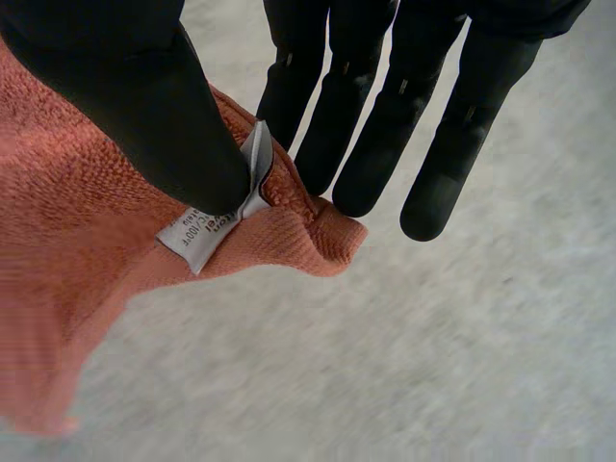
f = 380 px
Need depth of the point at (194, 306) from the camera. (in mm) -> ~529 mm
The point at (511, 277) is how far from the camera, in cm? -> ~69.9 cm
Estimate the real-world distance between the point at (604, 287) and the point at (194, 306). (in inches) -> ~31.3 in
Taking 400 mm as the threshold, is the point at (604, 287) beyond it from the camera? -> yes
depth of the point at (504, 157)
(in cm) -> ~73.0 cm
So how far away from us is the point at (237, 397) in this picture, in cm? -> ~52.8 cm
